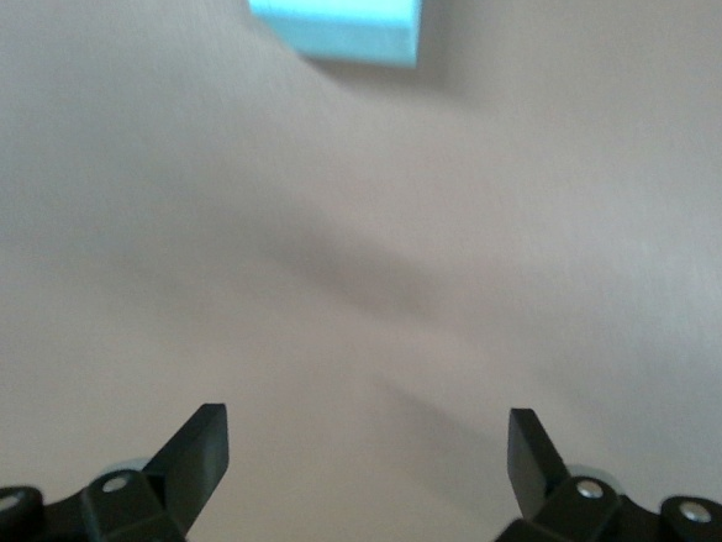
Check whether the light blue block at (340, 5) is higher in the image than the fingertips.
Yes.
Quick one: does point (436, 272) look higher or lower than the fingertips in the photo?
Higher.
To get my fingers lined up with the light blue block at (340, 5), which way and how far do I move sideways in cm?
Left by 1.0 centimeters.
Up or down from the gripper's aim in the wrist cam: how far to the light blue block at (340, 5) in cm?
Up by 14.7 centimeters.
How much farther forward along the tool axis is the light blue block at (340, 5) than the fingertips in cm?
1.5 centimeters.
